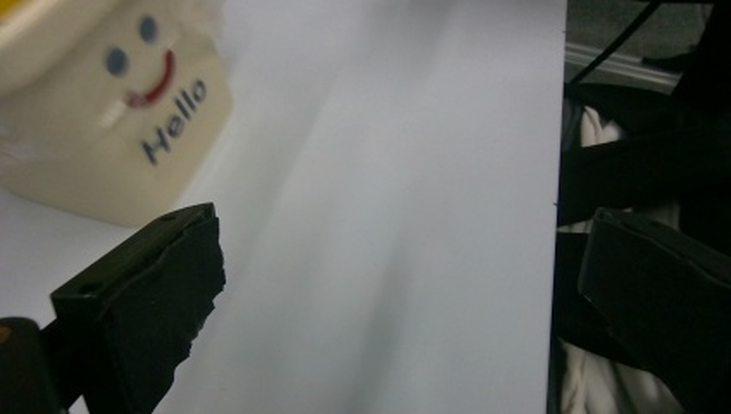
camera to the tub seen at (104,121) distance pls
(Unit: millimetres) It's 191 millimetres away.
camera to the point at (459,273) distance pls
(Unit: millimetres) It's 247 millimetres away.
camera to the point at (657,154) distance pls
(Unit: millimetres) It's 268 millimetres away.
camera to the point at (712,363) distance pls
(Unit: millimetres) It's 63 millimetres away.
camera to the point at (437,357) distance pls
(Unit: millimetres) It's 221 millimetres away.
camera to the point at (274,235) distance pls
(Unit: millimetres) It's 259 millimetres away.
